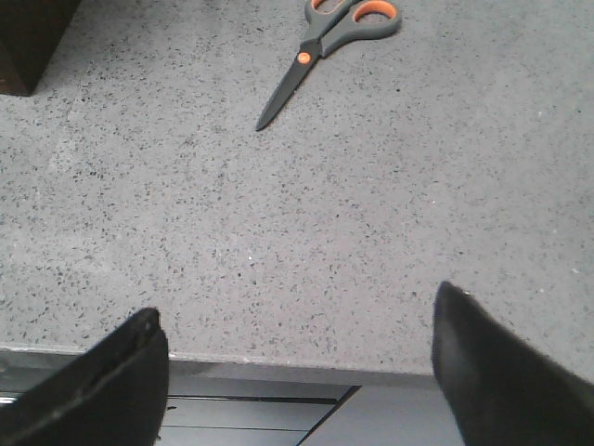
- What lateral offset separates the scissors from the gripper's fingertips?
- 29 mm to the right
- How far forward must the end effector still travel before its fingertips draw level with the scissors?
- Approx. 318 mm
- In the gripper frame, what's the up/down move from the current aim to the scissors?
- 80 mm up
